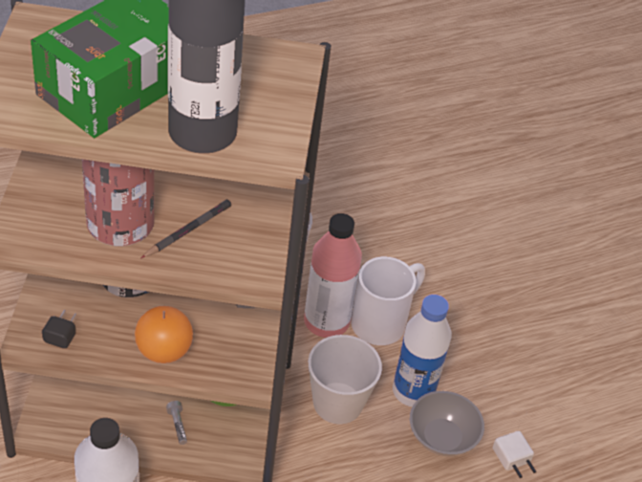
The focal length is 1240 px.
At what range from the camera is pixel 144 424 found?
1447 millimetres

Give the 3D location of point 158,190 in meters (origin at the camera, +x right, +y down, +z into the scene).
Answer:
(-0.164, -0.051, 1.249)

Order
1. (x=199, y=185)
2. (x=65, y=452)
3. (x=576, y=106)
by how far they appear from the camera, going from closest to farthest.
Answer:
(x=199, y=185) < (x=65, y=452) < (x=576, y=106)

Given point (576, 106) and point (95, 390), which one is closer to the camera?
point (95, 390)

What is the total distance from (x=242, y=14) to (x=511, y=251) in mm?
823

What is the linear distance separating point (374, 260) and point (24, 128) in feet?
1.970

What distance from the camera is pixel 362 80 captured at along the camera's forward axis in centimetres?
192.0

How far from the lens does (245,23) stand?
1988mm

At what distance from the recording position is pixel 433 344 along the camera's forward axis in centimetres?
142.9

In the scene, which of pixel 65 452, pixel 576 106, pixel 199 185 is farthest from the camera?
pixel 576 106

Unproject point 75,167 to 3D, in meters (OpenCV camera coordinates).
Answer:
(-0.249, -0.074, 1.259)

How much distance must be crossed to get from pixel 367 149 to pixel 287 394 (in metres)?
0.456

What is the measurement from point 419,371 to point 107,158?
553 mm

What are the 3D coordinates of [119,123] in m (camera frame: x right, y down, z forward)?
(-0.174, -0.101, 1.071)

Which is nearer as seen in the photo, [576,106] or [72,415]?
[72,415]

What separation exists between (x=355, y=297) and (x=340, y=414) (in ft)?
0.531

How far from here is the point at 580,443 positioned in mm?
1503

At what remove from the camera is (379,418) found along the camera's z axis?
150.0 cm

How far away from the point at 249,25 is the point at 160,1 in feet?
2.971

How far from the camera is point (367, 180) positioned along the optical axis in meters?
1.773

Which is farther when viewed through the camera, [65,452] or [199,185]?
[65,452]

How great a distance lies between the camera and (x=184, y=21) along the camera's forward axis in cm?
95.8

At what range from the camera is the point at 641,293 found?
5.501ft
